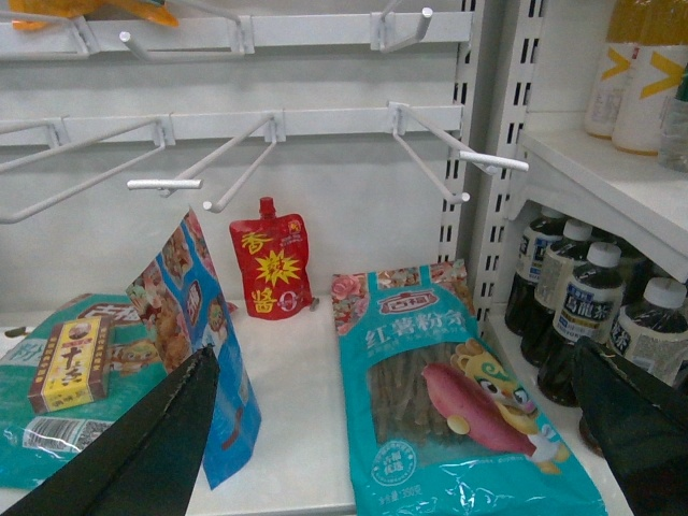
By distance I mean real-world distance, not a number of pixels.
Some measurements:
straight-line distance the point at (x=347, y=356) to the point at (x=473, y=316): 7 inches.
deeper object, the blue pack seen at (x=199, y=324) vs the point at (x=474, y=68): The point at (x=474, y=68).
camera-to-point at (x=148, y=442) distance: 3 inches.
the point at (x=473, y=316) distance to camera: 22 inches.
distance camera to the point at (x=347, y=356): 20 inches.
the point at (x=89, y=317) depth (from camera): 20 inches.
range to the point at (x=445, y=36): 19 inches.
